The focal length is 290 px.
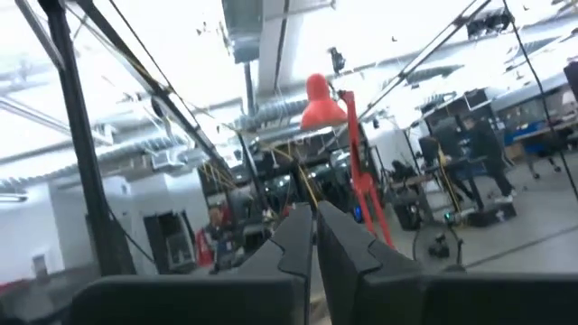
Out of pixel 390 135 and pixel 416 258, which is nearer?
pixel 416 258

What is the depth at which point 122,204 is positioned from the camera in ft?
16.626

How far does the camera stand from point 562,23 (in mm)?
5108

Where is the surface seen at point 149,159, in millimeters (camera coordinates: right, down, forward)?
(-2492, -97, 5268)

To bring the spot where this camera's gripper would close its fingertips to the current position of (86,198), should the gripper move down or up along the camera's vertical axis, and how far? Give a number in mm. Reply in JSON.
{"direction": "down", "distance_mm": 65}

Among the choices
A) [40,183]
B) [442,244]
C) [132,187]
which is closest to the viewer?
[442,244]

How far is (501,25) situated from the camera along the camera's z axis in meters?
4.816

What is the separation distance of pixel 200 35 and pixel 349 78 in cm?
280.4

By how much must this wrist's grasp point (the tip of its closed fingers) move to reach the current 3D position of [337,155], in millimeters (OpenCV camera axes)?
(971, -194, 5646)

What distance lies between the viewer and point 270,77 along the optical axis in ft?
14.592

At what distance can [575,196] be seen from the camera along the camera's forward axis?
4.174 metres

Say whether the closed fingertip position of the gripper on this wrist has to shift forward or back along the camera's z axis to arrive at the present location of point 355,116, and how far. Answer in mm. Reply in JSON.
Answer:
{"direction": "forward", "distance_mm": 611}

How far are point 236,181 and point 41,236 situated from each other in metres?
2.913

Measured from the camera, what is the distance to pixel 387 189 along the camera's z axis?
17.681ft

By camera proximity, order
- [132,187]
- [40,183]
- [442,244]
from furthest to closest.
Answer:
[132,187] > [40,183] > [442,244]

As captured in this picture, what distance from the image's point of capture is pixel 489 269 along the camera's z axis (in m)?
2.730

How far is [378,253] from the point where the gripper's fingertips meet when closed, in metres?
0.044

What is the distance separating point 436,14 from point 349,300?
4.851 meters

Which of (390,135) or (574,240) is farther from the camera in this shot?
(390,135)

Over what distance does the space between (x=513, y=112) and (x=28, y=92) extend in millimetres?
7533

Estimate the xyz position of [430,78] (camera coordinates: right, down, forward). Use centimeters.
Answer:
(264.5, -160.2, 537.5)

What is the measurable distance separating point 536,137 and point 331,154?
3954 mm

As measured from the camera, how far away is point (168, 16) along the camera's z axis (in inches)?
107.43

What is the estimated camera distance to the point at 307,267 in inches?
2.41

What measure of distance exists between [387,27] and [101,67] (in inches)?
144.50

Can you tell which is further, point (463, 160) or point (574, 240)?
point (463, 160)

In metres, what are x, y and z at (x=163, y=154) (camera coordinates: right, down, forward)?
(-2.245, -0.178, 5.267)
